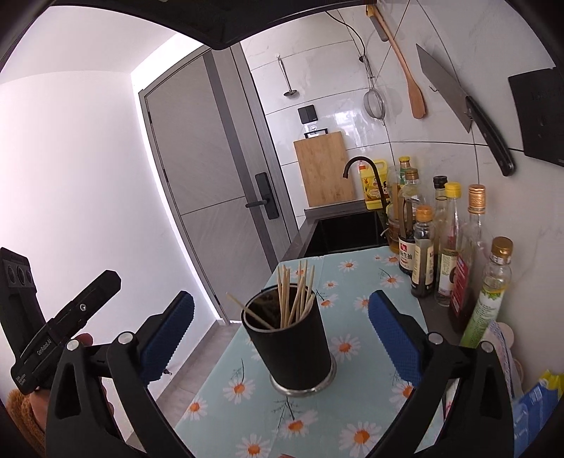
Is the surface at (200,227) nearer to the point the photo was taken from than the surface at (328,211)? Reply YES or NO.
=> NO
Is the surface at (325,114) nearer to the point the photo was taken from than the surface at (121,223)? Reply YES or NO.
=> YES
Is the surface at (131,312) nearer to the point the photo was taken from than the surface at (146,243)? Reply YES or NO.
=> YES
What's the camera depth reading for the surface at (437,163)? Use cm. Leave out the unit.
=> 40
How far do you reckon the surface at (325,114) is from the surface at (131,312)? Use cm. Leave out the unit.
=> 165
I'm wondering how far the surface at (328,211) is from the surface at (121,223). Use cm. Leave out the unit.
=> 130
